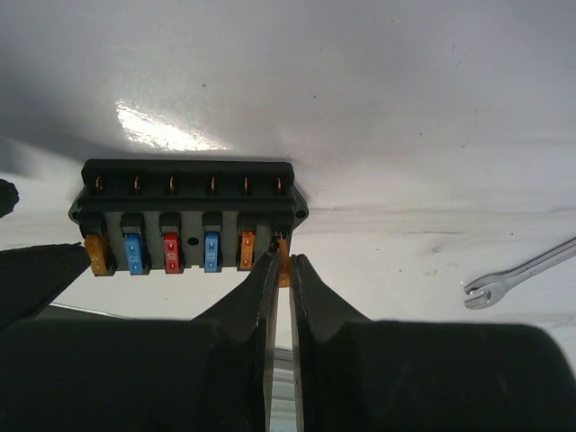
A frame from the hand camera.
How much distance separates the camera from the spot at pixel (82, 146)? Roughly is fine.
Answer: ~16 cm
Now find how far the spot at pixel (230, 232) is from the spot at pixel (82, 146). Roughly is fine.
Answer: ~8 cm
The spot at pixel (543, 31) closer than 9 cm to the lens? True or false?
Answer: False
